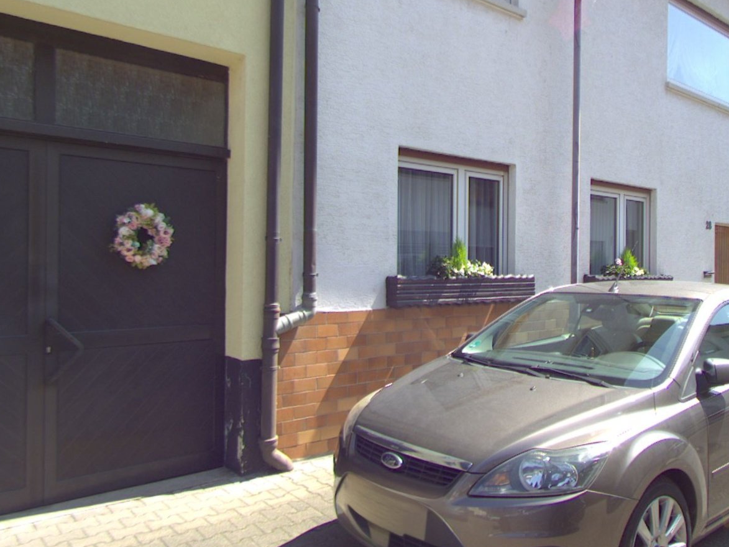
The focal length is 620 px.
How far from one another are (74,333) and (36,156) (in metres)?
1.10

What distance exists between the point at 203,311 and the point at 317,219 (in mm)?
1072

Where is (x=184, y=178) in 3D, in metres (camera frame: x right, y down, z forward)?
(-1.30, -0.67, 4.62)

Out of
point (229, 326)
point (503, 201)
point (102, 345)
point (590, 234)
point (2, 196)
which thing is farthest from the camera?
point (590, 234)

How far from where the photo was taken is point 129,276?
4393 mm

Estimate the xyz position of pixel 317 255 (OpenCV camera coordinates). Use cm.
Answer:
(-36, -14, 482)

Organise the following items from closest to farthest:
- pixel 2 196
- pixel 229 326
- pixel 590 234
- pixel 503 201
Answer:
pixel 2 196
pixel 229 326
pixel 503 201
pixel 590 234

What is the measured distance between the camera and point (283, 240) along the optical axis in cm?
481

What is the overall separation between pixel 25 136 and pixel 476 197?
4256mm

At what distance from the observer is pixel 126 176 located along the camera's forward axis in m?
4.37

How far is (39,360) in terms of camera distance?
407cm

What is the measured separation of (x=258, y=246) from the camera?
469 cm

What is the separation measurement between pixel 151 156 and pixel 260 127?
78 centimetres

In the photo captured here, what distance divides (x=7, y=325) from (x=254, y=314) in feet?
5.04

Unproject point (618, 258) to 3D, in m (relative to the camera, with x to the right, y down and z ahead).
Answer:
(3.15, -0.18, 7.41)

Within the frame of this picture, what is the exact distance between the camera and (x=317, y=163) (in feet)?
15.9

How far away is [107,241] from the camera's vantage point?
4303 millimetres

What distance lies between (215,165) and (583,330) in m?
3.15

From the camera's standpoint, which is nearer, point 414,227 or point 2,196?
point 2,196

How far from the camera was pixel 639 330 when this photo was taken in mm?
5083

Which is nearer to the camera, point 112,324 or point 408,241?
point 112,324

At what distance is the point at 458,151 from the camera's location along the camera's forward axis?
5903mm

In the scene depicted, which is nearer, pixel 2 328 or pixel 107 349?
pixel 2 328
